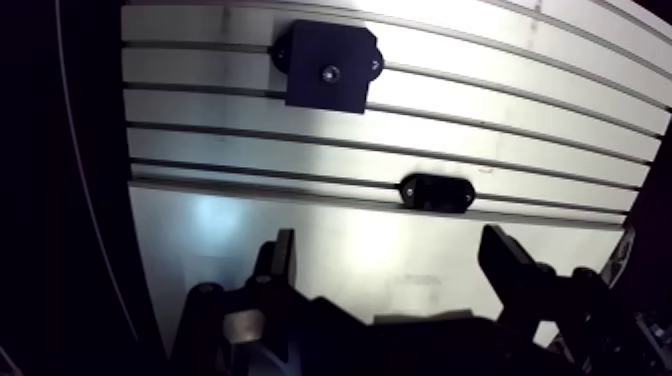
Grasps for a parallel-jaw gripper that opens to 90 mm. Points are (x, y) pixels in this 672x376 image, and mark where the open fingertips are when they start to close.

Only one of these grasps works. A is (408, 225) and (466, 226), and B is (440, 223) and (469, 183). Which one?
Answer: B

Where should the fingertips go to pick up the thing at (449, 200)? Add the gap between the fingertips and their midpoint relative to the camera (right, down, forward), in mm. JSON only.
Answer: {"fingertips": [[412, 203], [472, 201]], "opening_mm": 85, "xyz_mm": [156, 14, 476]}

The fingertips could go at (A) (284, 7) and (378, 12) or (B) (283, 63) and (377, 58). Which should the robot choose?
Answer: B

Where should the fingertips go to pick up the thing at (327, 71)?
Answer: [[282, 60], [375, 71]]

